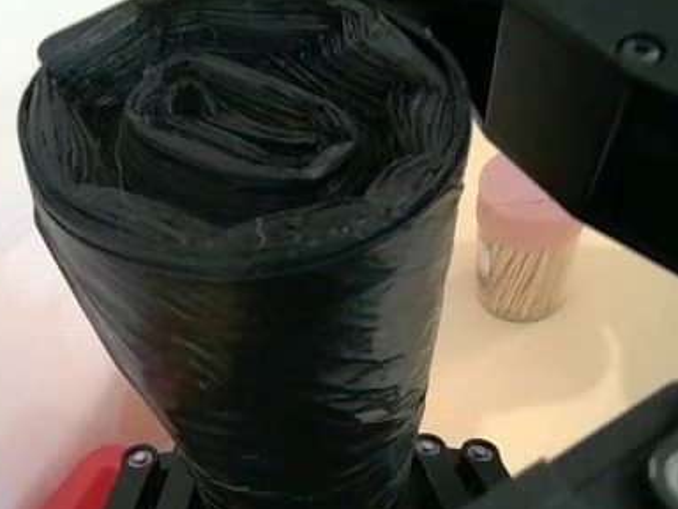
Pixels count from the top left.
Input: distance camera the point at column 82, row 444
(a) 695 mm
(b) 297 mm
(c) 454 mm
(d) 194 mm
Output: b
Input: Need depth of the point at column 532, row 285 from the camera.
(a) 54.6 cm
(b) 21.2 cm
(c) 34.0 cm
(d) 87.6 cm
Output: c
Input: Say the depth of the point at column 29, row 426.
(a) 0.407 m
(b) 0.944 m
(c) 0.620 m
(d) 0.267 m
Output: d
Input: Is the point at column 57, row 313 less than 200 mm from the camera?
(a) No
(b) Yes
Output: a
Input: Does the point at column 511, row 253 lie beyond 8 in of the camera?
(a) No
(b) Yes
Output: b
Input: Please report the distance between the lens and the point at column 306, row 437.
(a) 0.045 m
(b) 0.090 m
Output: b
